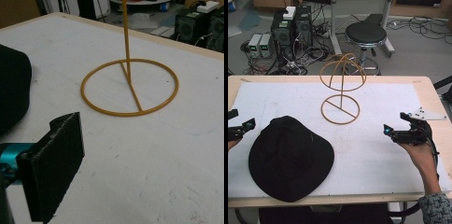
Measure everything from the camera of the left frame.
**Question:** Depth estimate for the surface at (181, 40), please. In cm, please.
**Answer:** about 146.8 cm

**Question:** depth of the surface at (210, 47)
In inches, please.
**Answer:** about 59.4 in

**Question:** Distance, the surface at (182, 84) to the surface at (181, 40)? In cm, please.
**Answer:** about 132.8 cm

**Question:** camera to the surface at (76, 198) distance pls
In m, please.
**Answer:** about 0.196 m

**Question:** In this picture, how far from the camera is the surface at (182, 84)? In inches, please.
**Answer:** about 12.1 in

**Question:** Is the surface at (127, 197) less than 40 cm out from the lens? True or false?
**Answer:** true

